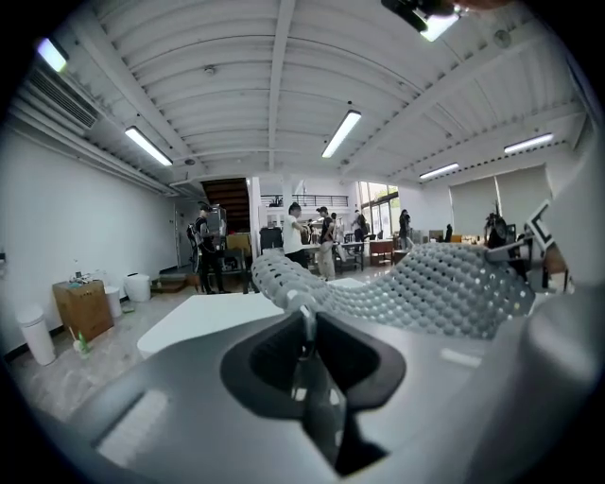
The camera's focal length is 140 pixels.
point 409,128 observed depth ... 1.79 m
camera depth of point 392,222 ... 4.56 m
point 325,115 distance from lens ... 1.77 m
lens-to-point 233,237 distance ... 3.05 m
